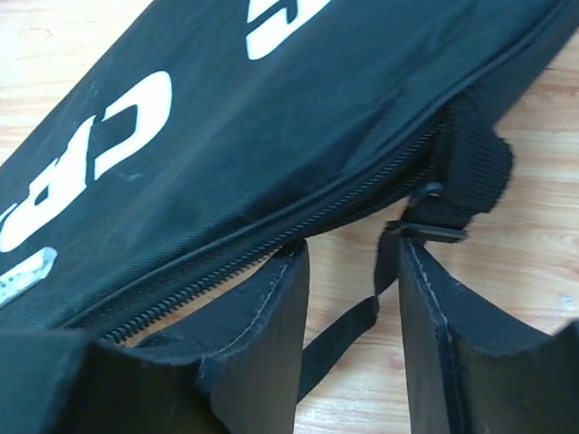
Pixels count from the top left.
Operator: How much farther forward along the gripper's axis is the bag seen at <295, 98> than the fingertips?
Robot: 39 mm.
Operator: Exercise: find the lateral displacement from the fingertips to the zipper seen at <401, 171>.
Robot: Right by 20 mm.
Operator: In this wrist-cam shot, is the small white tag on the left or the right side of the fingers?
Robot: Left.
